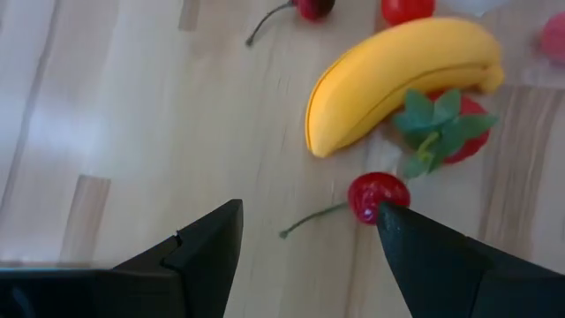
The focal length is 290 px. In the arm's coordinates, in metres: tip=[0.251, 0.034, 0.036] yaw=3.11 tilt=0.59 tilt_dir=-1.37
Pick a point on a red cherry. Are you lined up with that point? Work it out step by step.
Red cherry: pixel (378, 194)
Where the gripper would land: (316, 214)
Error right in the image: about 0.028 m
Error up in the image: about 0.007 m
Image right, in the arm's axes = (cos(yaw), sin(yaw)) = (cos(3.11), sin(3.11)) = (-1.000, 0.032)
Image up, in the arm's axes = (-sin(yaw), cos(yaw)) = (-0.032, -1.000)
Move = error right * image right + error up * image up = 0.028 * (-1.000, 0.032) + 0.007 * (-0.032, -1.000) = (-0.028, -0.006) m
Target = tip + move = (0.251, 0.034) + (-0.028, -0.006) = (0.223, 0.028) m
Length of the move = sqrt((-0.028)^2 + (-0.006)^2) = 0.029 m
Lined up (within 0.02 m)? 0.029 >= 0.02, so no
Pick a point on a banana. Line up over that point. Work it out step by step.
Banana: pixel (396, 75)
Where the gripper would land: (316, 214)
Error right in the image: about 0.036 m
Error up in the image: about 0.055 m
Image right, in the arm's axes = (cos(yaw), sin(yaw)) = (cos(3.11), sin(3.11)) = (-1.000, 0.032)
Image up, in the arm's axes = (-sin(yaw), cos(yaw)) = (-0.032, -1.000)
Move = error right * image right + error up * image up = 0.036 * (-1.000, 0.032) + 0.055 * (-0.032, -1.000) = (-0.038, -0.054) m
Target = tip + move = (0.251, 0.034) + (-0.038, -0.054) = (0.213, -0.020) m
Length of the move = sqrt((-0.038)^2 + (-0.054)^2) = 0.066 m
Lined up before moving (within 0.02 m)? 0.066 >= 0.02, so no
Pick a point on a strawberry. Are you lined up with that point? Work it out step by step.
Strawberry: pixel (447, 124)
Where the gripper would land: (316, 214)
Error right in the image: about 0.056 m
Error up in the image: about 0.035 m
Image right, in the arm's axes = (cos(yaw), sin(yaw)) = (cos(3.11), sin(3.11)) = (-1.000, 0.032)
Image up, in the arm's axes = (-sin(yaw), cos(yaw)) = (-0.032, -1.000)
Move = error right * image right + error up * image up = 0.056 * (-1.000, 0.032) + 0.035 * (-0.032, -1.000) = (-0.057, -0.033) m
Target = tip + move = (0.251, 0.034) + (-0.057, -0.033) = (0.194, 0.001) m
Length of the move = sqrt((-0.057)^2 + (-0.033)^2) = 0.066 m
Lined up (within 0.02 m)? 0.066 >= 0.02, so no
